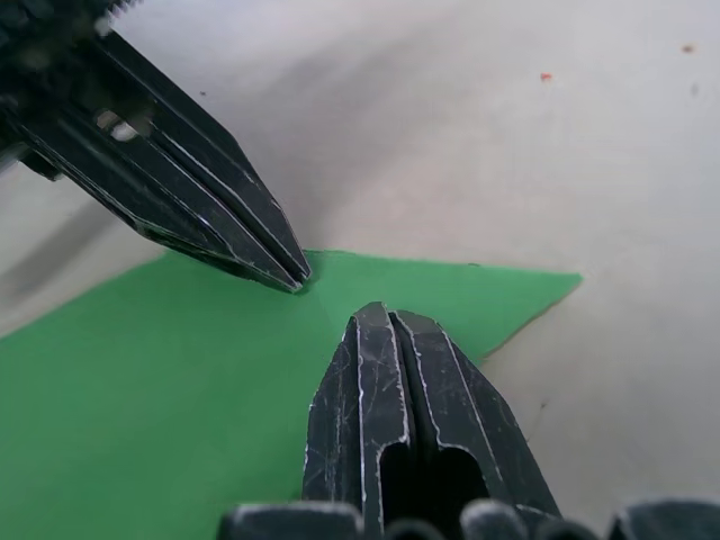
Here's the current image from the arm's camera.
Find the depth of the surface at <357, 252>. Answer in a sentence.
=> It's roughly 5.4 in from the lens.
How far does the camera sit from the surface at <471, 385>? Tell me briefly.
=> About 2.7 in.
distance from camera to the surface at <152, 167>? Tell me briefly.
=> Looks like 4.3 in.
I'd like the distance from the camera to the surface at <449, 268>. Answer in a sentence.
=> That's 5.1 in.
Judge whether the surface at <41, 138> lies more than 7 in away from the camera. Reply YES or NO.
=> NO
Order the surface at <17, 102> and the surface at <75, 250> by distance to the camera: which is closest? Answer in a sentence.
=> The nearer one is the surface at <17, 102>.
